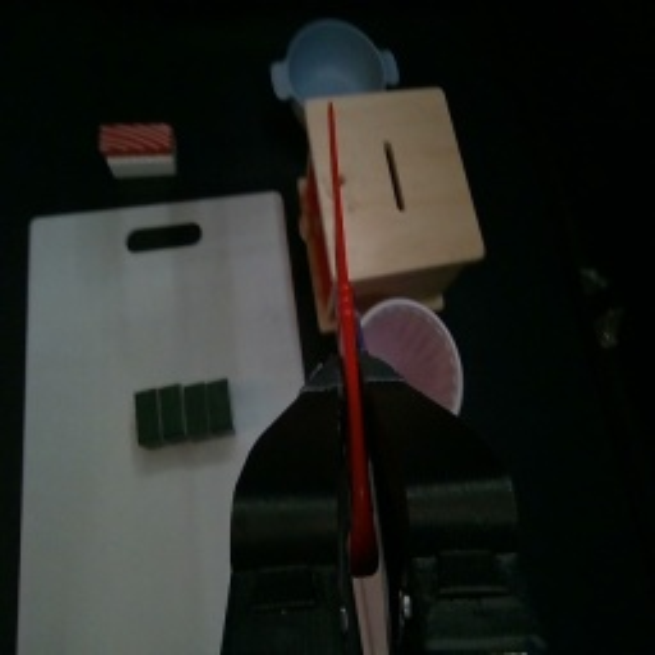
Input: whether pixel <213, 52> is farther from the viewer than the dark green sushi roll at <185, 410>
Output: Yes.
Input: Next: pixel <280, 208> or pixel <426, 262>, which is closer to the camera?
Output: Pixel <426, 262>.
Input: distance from camera to the white cutting board at <103, 308>?
Output: 41.7 cm.
Input: please estimate depth for pixel <34, 226>
Output: 42.5 cm.
Input: i need the depth for pixel <95, 359>
Output: 40.5 cm.
Input: i need the depth for pixel <80, 426>
Output: 38.9 cm.
Input: Estimate depth: pixel <449, 180>.
Output: 39.4 cm.
